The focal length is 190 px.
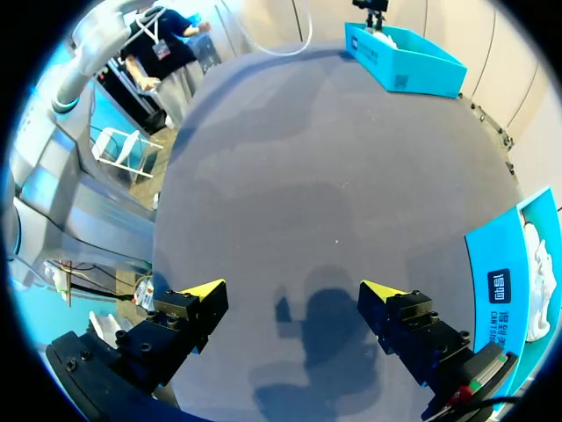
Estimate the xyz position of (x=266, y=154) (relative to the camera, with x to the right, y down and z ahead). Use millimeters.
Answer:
(-55, -126, 358)

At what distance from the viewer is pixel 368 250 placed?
0.858 feet

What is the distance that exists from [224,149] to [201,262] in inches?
10.08

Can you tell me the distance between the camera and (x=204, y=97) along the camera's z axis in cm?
52.4

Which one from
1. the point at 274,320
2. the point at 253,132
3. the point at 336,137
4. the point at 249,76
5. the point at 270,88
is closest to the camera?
the point at 274,320

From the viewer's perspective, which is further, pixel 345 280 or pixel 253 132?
pixel 253 132

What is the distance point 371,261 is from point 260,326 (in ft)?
0.650

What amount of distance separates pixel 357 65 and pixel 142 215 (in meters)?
0.984

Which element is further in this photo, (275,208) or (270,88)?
(270,88)

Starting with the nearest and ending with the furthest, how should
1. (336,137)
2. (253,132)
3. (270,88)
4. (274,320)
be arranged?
(274,320) < (336,137) < (253,132) < (270,88)

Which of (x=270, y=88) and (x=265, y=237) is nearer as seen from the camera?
(x=265, y=237)

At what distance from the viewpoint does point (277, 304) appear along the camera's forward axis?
258 millimetres

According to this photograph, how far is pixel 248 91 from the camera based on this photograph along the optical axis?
1.532ft

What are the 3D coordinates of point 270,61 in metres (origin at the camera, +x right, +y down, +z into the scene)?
(-0.091, -0.621, 0.543)

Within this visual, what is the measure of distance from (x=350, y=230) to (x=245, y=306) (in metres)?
0.206

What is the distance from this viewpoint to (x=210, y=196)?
349 mm

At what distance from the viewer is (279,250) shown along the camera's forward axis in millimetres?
287

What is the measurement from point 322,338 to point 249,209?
0.246 metres

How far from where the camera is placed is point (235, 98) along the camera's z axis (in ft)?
1.530

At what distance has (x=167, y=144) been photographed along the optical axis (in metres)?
1.724

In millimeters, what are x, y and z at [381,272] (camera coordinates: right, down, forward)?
(132, 83, 246)

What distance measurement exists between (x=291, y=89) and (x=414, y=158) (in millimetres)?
373

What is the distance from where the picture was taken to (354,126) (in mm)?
346
